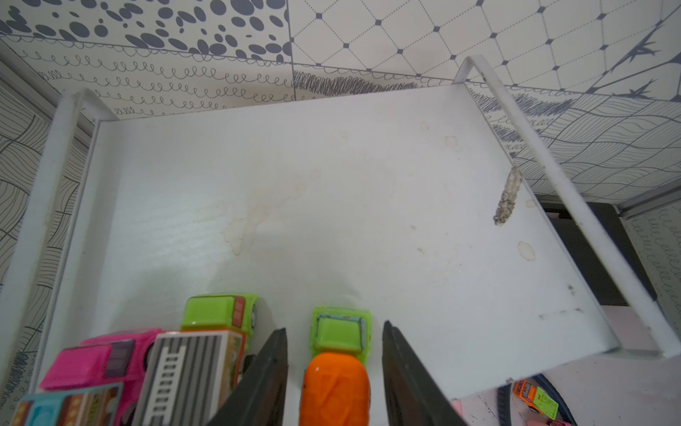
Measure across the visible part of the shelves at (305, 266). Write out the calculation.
True size ≈ 29.0 cm
Endpoints: (59, 293), (559, 239)
Size in the image = √((559 − 59)² + (293 − 239)²) = 503 px
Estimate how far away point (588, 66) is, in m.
0.307
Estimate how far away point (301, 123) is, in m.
0.180
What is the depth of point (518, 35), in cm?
27.9
